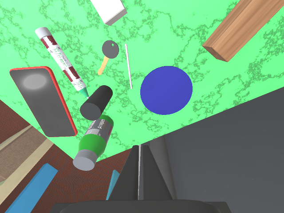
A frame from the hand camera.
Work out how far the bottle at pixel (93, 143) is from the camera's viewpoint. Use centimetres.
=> 18.7 cm.
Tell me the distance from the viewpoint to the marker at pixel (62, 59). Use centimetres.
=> 18.5 cm.
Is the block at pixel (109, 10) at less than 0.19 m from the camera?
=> Yes.
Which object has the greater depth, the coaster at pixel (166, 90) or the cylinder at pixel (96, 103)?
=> The coaster.
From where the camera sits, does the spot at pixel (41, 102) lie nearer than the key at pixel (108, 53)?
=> No.
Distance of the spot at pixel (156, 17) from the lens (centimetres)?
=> 17.0 cm.
